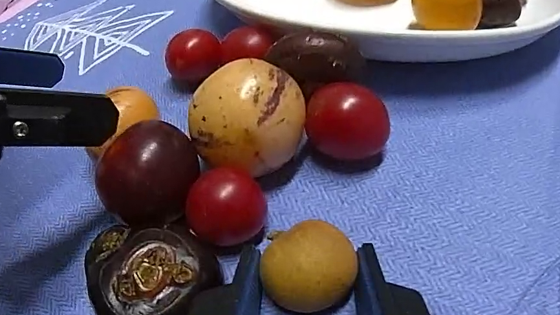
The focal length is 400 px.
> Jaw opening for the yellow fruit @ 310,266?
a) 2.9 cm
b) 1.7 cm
a) 2.9 cm
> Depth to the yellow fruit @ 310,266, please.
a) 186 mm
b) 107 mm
b) 107 mm
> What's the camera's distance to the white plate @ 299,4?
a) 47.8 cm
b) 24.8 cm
b) 24.8 cm
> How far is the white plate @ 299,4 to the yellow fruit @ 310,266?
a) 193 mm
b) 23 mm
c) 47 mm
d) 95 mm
a) 193 mm
